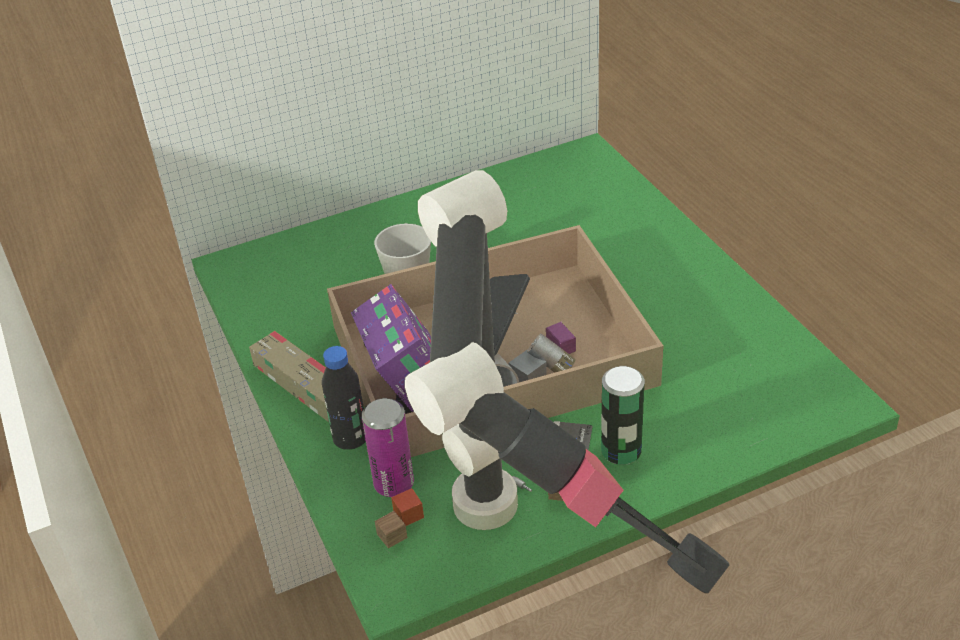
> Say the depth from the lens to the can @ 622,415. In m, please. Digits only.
1.50
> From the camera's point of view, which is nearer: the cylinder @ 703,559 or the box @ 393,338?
cylinder
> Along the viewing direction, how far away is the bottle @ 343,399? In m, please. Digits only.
1.56
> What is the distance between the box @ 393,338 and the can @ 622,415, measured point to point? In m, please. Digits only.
0.31
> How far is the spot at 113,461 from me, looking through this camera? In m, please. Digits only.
2.90
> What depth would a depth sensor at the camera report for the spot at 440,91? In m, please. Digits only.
2.00
